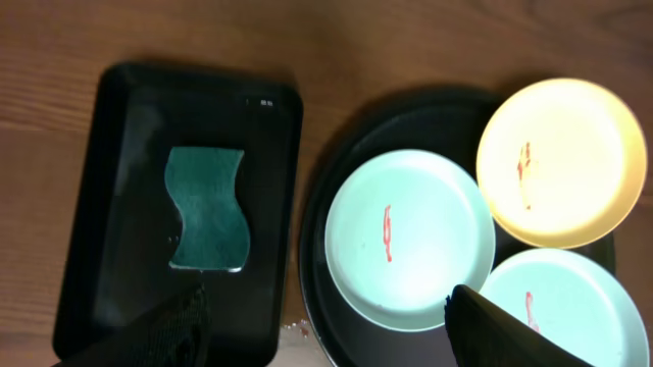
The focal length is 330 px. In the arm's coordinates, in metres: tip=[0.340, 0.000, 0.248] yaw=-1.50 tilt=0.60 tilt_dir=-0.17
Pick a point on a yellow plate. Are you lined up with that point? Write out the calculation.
Yellow plate: pixel (561, 161)
Going straight down, the gripper lands at: (288, 247)
Error right in the image ≈ 0.310 m
Error up in the image ≈ 0.098 m
Image right, in the arm's axes = (cos(yaw), sin(yaw)) = (cos(-1.50), sin(-1.50)) = (0.071, -0.997)
Image up, in the arm's axes = (-sin(yaw), cos(yaw)) = (0.997, 0.071)
Move = error right × image right + error up × image up = 0.310 × (0.071, -0.997) + 0.098 × (0.997, 0.071) = (0.120, -0.302) m
Target = tip + move = (0.340, 0.000) + (0.120, -0.302) = (0.460, -0.302) m
Length of the move = √(0.120² + (-0.302)²) = 0.325 m
Lined up (within 0.02 m)? 0.325 ≥ 0.02, so no
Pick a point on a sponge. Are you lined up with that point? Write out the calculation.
Sponge: pixel (200, 167)
Going straight down, the gripper lands at: (288, 247)
Error right in the image ≈ -0.086 m
Error up in the image ≈ 0.075 m
Image right, in the arm's axes = (cos(yaw), sin(yaw)) = (cos(-1.50), sin(-1.50)) = (0.071, -0.997)
Image up, in the arm's axes = (-sin(yaw), cos(yaw)) = (0.997, 0.071)
Move = error right × image right + error up × image up = -0.086 × (0.071, -0.997) + 0.075 × (0.997, 0.071) = (0.069, 0.091) m
Target = tip + move = (0.340, 0.000) + (0.069, 0.091) = (0.409, 0.091) m
Length of the move = √(0.069² + 0.091²) = 0.114 m
Lined up (within 0.02 m)? 0.114 ≥ 0.02, so no
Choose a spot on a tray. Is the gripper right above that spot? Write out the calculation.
Tray: pixel (164, 107)
Going straight down, the gripper lands at: (288, 247)
Error right in the image ≈ -0.132 m
Error up in the image ≈ 0.143 m
Image right, in the arm's axes = (cos(yaw), sin(yaw)) = (cos(-1.50), sin(-1.50)) = (0.071, -0.997)
Image up, in the arm's axes = (-sin(yaw), cos(yaw)) = (0.997, 0.071)
Move = error right × image right + error up × image up = -0.132 × (0.071, -0.997) + 0.143 × (0.997, 0.071) = (0.133, 0.142) m
Target = tip + move = (0.340, 0.000) + (0.133, 0.142) = (0.473, 0.142) m
Length of the move = √(0.133² + 0.142²) = 0.195 m
Lined up (within 0.02 m)? 0.195 ≥ 0.02, so no
